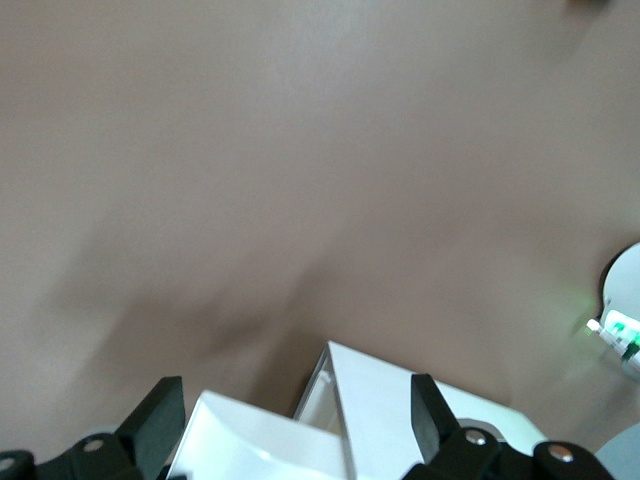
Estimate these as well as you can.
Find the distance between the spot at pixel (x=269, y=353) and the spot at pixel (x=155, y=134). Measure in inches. Approx. 13.8 inches
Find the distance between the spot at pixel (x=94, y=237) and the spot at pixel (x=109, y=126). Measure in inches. Approx. 6.0 inches
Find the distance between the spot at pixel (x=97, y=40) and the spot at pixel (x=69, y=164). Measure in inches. Approx. 6.3 inches
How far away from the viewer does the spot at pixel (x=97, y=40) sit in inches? Approx. 18.9 inches
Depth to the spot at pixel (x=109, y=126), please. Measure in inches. Approx. 19.7 inches
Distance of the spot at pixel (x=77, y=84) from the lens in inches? Approx. 19.2 inches
